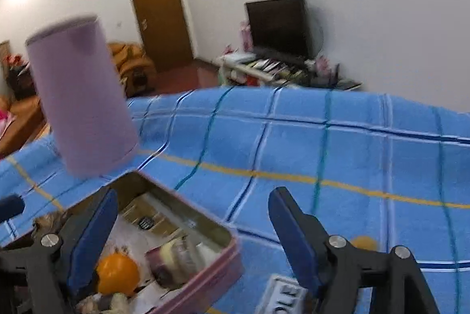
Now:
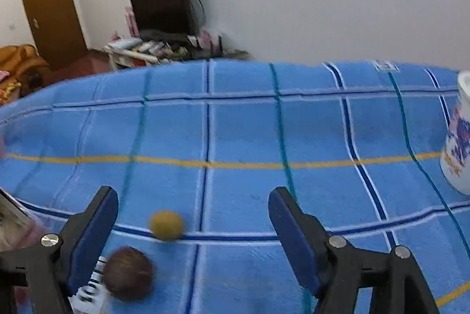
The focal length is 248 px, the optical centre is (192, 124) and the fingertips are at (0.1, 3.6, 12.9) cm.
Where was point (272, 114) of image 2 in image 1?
[436, 155]
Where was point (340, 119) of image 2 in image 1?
out of view
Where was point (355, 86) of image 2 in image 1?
out of view
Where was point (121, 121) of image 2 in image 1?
[302, 141]
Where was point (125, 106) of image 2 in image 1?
[304, 125]
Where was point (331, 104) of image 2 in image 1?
out of view
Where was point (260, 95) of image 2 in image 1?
[427, 135]
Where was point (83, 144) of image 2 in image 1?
[259, 157]
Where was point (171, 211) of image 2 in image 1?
[369, 237]
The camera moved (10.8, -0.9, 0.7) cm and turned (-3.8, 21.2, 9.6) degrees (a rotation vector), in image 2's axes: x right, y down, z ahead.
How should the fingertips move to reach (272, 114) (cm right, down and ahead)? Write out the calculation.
Same point in image 1: (436, 155)
Lens distortion: too large to triangulate
Depth ≈ 25.2 cm
Right of the camera ≈ 8.4 cm
Down from the camera ≈ -1.1 cm
Offset = (right, down, depth) − fingertips = (8.4, -1.1, 25.2) − (0.1, 3.6, 12.9) = (8.3, -4.7, 12.3) cm
Would the fingertips close on that exact spot? no
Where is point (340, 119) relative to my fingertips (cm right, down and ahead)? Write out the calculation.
Same point in image 1: out of view, so can't triangulate
Depth ≈ 22.9 cm
Right of the camera ≈ 15.6 cm
Down from the camera ≈ -0.6 cm
Offset = (right, down, depth) − fingertips = (15.6, -0.6, 22.9) − (0.1, 3.6, 12.9) = (15.5, -4.2, 10.0) cm
Would the fingertips close on that exact spot? no
